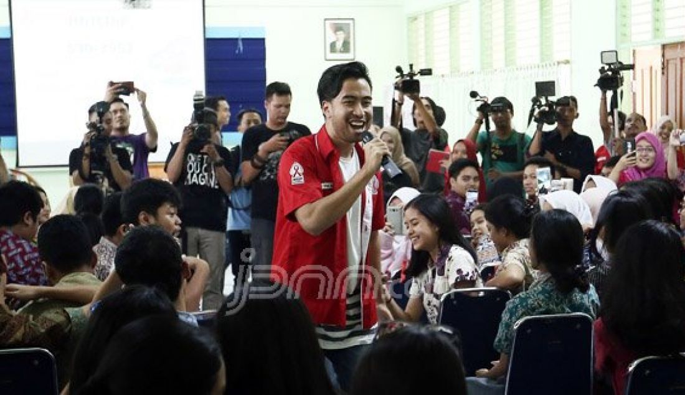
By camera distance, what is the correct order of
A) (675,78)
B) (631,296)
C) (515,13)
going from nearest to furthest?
1. (631,296)
2. (675,78)
3. (515,13)

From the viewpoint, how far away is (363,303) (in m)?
3.05

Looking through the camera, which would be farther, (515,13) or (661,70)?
(515,13)

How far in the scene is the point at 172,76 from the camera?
39.7 ft

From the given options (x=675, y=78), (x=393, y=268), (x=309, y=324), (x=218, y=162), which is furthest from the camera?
(x=675, y=78)

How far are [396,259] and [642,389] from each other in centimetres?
262

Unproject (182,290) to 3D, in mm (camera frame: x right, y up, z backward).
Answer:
(-442, -255, -2820)

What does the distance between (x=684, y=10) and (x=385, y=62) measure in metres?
5.70

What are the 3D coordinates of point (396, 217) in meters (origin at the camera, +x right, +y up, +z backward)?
(0.30, -0.11, -5.78)

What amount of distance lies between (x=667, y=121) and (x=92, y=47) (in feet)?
22.7

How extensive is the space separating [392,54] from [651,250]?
10582 millimetres

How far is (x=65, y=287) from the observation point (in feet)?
10.5

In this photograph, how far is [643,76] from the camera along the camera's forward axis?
8.81 m

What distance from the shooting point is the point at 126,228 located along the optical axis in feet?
12.8

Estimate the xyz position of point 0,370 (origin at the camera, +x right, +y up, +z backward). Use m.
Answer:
(-0.91, -0.46, -2.71)

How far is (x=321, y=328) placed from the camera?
9.80 ft

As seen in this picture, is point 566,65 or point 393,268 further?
point 566,65

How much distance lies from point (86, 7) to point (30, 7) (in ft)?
2.04

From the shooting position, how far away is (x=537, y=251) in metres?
3.51

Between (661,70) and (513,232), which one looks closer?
(513,232)

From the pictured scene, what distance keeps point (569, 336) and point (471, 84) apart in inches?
327

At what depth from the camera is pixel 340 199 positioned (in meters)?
2.83

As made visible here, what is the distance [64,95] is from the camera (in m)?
11.9
